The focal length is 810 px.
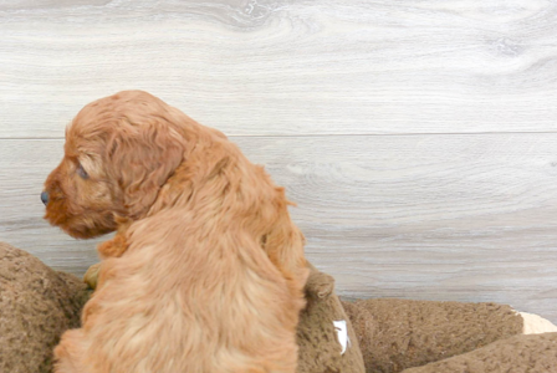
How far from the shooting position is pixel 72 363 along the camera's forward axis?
29.8 inches

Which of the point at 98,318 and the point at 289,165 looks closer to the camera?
the point at 98,318

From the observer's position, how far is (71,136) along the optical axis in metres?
0.81

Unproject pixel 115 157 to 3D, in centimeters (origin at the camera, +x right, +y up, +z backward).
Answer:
(-16, 3, -79)

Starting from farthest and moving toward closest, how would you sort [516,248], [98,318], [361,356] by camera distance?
[516,248], [361,356], [98,318]

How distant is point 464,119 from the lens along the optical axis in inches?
42.7

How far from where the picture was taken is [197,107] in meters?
1.03

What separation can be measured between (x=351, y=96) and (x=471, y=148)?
6.9 inches

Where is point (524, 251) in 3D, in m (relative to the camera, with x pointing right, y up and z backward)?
(0.33, -0.09, -1.14)

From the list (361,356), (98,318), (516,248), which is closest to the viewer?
(98,318)

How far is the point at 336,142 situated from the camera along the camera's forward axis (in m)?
1.07

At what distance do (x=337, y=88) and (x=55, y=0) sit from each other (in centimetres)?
37

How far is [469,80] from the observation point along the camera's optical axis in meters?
1.08

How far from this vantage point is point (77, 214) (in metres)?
0.81

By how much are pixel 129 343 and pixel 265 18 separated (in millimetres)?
472

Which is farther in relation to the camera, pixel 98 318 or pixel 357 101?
pixel 357 101

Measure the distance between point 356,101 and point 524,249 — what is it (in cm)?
31

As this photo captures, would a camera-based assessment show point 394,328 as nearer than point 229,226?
No

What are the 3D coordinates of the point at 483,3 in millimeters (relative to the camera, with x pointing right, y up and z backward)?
(248, 223, -1062)

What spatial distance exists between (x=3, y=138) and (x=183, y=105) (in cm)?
24

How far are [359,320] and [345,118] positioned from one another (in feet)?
0.85

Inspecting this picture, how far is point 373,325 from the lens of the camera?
3.43 feet

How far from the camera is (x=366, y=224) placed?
1100 mm
